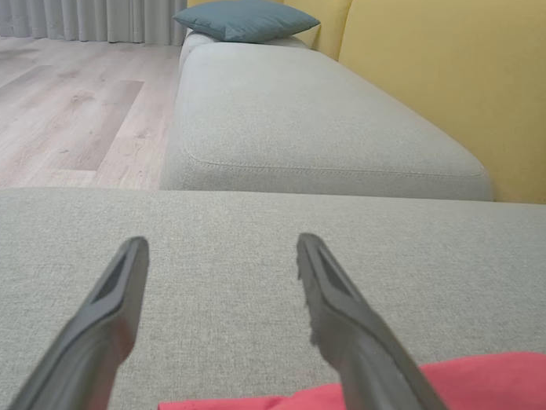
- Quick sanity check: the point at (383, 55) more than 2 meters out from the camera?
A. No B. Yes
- A. No
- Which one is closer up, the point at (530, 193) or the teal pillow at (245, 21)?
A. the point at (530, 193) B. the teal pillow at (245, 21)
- A. the point at (530, 193)
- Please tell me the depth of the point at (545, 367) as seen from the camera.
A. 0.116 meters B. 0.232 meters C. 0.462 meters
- B. 0.232 meters
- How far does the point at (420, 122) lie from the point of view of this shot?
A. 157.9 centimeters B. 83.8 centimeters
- B. 83.8 centimeters
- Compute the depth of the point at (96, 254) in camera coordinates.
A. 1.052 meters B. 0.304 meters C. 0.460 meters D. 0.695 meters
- B. 0.304 meters
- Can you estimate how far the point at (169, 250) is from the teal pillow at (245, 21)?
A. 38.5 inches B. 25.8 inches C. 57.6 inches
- C. 57.6 inches
